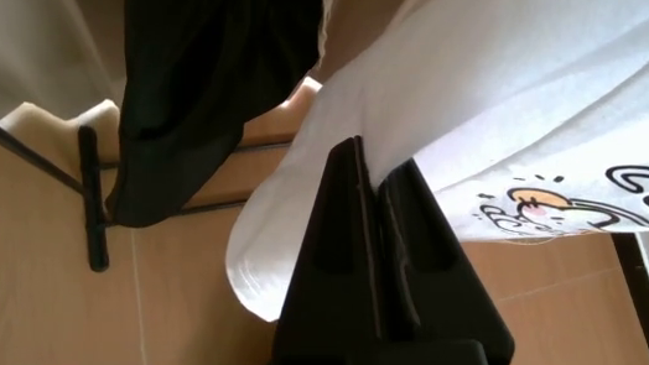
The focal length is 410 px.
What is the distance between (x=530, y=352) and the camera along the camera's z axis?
1308 mm

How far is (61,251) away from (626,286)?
1862 millimetres

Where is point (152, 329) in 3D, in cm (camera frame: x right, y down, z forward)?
(-45.3, 39.0, 108.7)

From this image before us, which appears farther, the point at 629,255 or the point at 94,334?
the point at 629,255

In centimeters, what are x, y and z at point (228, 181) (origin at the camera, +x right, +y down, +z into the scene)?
(-28.6, -0.6, 121.7)

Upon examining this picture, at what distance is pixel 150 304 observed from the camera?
1.100m

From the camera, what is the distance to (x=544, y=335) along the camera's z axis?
133.2 centimetres

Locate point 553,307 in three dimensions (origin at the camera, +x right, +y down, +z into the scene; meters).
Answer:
(0.792, 0.432, 1.365)

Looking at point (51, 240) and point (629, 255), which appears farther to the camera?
point (629, 255)

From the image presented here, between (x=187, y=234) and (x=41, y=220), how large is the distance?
0.372m

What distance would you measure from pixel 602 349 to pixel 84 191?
1.727m

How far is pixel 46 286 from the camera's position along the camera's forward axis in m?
1.052

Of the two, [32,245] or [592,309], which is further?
[592,309]

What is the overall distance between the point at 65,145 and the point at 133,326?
0.529 m

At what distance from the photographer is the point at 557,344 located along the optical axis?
133.5 cm

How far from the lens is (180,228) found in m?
1.162

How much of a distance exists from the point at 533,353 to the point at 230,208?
3.564ft

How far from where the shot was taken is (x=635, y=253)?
1.399 meters

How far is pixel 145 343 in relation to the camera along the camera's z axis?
1.075 m

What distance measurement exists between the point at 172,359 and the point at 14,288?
0.431 metres

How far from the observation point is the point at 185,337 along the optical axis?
3.607 ft
